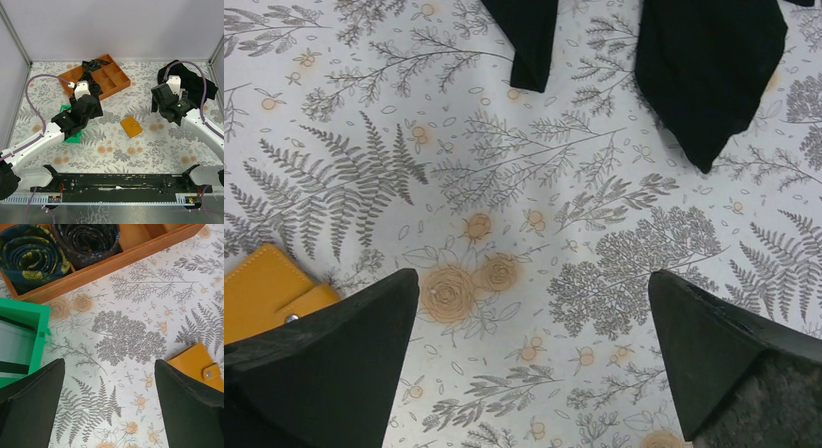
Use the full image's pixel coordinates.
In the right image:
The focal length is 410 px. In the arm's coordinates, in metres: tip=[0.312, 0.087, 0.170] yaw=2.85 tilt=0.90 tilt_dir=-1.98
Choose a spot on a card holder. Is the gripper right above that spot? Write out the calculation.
Card holder: at (255, 291)
Going straight down, the gripper lands at: (505, 257)
Error right in the picture ≈ -0.170 m
Error up in the picture ≈ -0.020 m
Picture right, in the arm's axes = (cos(yaw), sin(yaw)) = (cos(2.85), sin(2.85)) = (-0.958, 0.287)
Picture up, in the arm's axes = (-sin(yaw), cos(yaw)) = (-0.287, -0.958)
Move = error right × picture right + error up × picture up = -0.170 × (-0.958, 0.287) + (-0.020) × (-0.287, -0.958) = (0.169, -0.030) m
Goal = tip + move = (0.312, 0.087) + (0.169, -0.030) = (0.481, 0.057) m
Distance to move = √(0.169² + (-0.030)²) = 0.172 m
Lined up (within 0.02 m)? 0.172 ≥ 0.02, so no
